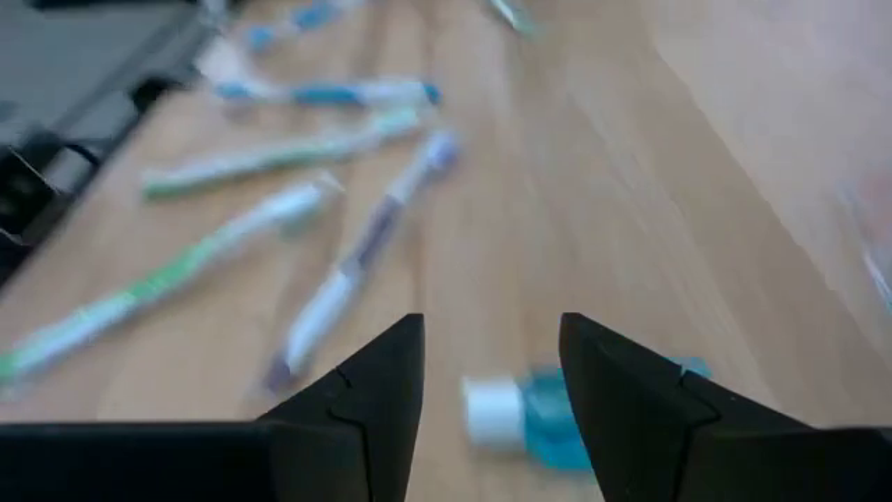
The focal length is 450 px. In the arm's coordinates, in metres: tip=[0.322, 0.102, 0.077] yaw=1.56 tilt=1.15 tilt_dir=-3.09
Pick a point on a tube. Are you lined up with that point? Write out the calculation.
Tube: at (537, 410)
Going straight down, the gripper lands at: (502, 441)
Error right in the image ≈ 0.013 m
Error up in the image ≈ 0.008 m
Image right, in the arm's axes = (cos(yaw), sin(yaw)) = (cos(1.56), sin(1.56)) = (0.011, 1.000)
Image up, in the arm's axes = (-sin(yaw), cos(yaw)) = (-1.000, 0.011)
Move = error right × image right + error up × image up = 0.013 × (0.011, 1.000) + 0.008 × (-1.000, 0.011) = (-0.008, 0.013) m
New position = tip + move = (0.322, 0.102) + (-0.008, 0.013) = (0.314, 0.115) m
Length of the move = √((-0.008)² + 0.013²) = 0.015 m
Lined up (within 0.02 m)? 0.015 < 0.02, so yes
